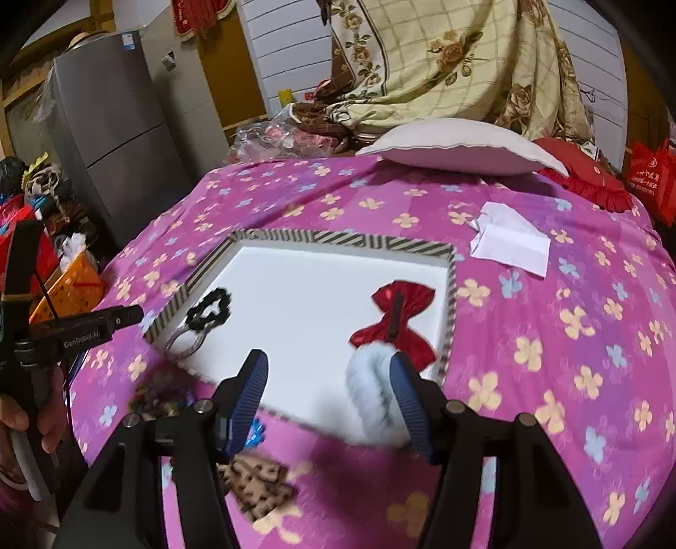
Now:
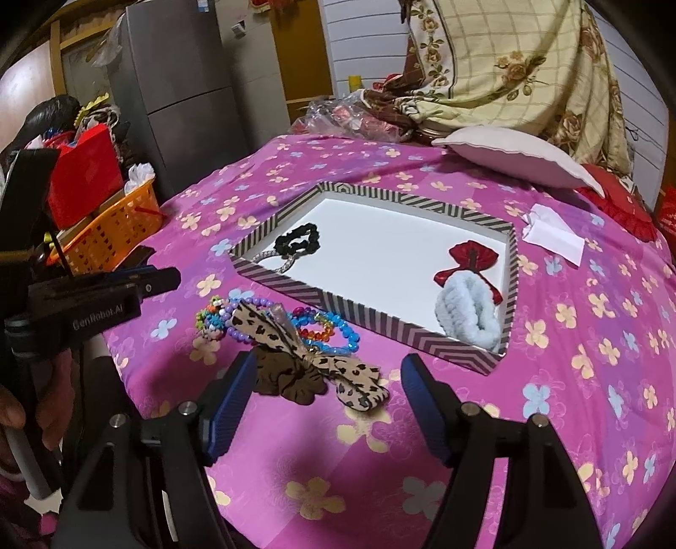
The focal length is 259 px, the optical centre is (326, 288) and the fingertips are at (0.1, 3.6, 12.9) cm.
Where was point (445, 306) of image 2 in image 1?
[349, 392]
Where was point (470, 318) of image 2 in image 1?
[372, 414]
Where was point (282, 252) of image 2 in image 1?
[193, 327]
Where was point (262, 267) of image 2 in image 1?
[175, 348]
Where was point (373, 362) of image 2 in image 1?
[279, 454]
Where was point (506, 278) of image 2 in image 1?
[443, 324]
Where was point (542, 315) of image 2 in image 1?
[493, 364]
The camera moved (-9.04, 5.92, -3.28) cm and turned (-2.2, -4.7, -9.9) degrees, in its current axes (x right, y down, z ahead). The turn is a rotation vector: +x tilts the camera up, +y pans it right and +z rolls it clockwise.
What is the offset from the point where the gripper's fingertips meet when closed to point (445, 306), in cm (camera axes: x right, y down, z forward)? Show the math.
Same point in image 1: (349, 392)
Lens distortion: too large to triangulate
Depth ~ 22.7 cm
Right of the camera ~ 11.4 cm
Down from the camera ~ 1.7 cm
From the fingertips = (right, down, depth) - fingertips = (11.4, 1.7, 22.7) - (0.1, 3.6, 12.9) = (11.3, -1.9, 9.8) cm
Would the fingertips close on that exact spot? no
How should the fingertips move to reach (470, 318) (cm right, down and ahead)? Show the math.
Same point in image 1: (372, 414)
Lens distortion: too large to triangulate
Depth ~ 19.2 cm
Right of the camera ~ 12.0 cm
Down from the camera ~ 2.5 cm
From the fingertips = (right, down, depth) - fingertips = (12.0, 2.5, 19.2) - (0.1, 3.6, 12.9) = (11.9, -1.1, 6.3) cm
Would the fingertips close on that exact spot? no
